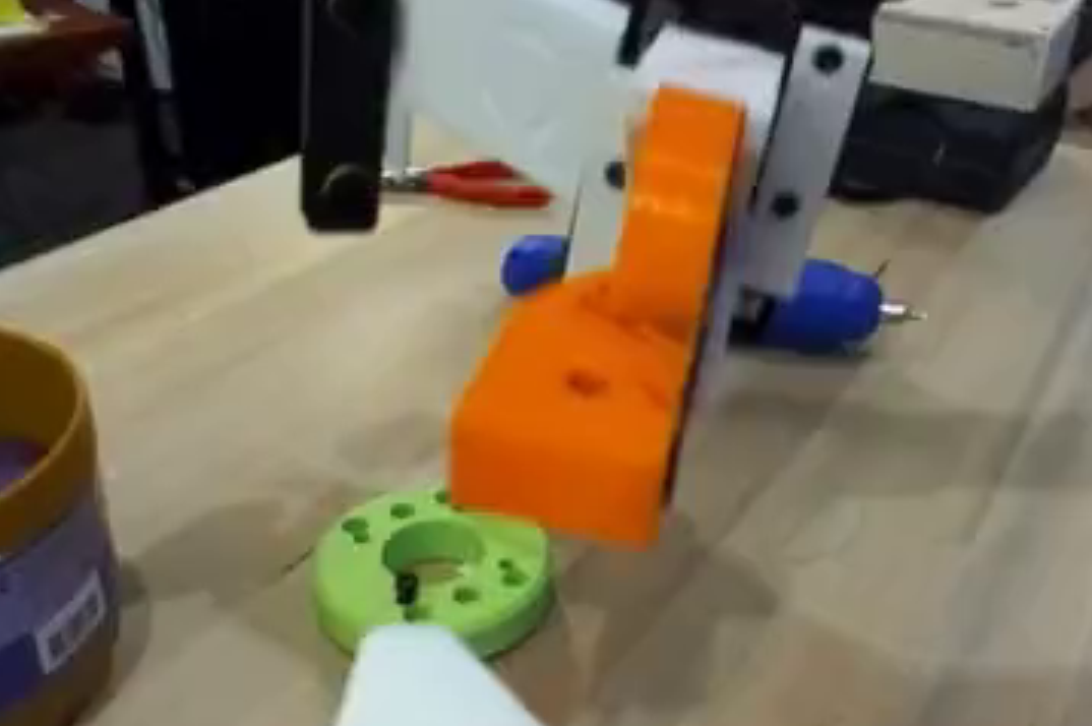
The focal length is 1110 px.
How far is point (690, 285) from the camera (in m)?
0.22
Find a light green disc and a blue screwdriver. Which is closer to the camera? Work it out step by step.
Light green disc: pixel (471, 556), depth ~ 42.9 cm
Blue screwdriver: pixel (837, 309), depth ~ 57.3 cm
Depths: 42.9 < 57.3
Closer: light green disc
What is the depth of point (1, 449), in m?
0.37
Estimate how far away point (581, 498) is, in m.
0.19
